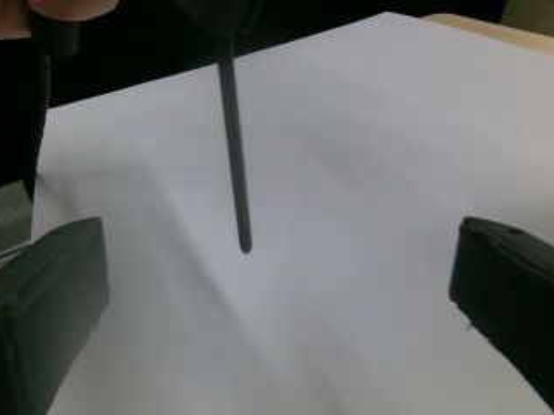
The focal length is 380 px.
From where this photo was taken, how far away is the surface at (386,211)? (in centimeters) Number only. 25.0
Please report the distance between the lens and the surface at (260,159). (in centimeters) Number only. 31.0
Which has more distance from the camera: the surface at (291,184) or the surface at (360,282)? surface at (291,184)
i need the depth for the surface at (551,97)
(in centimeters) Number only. 33.2
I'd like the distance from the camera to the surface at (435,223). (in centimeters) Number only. 23.8
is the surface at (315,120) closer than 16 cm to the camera no
